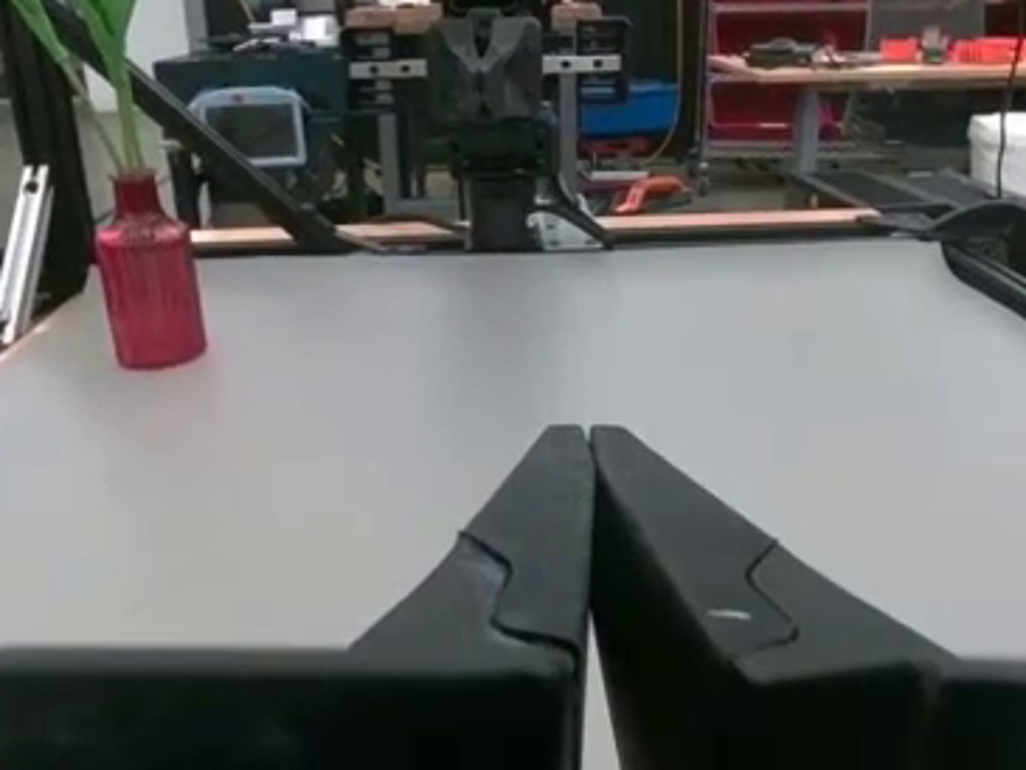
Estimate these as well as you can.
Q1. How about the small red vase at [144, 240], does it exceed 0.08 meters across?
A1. no

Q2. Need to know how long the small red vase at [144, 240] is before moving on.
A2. roughly 12.7 centimeters

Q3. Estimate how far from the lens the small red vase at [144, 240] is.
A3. roughly 57.2 centimeters

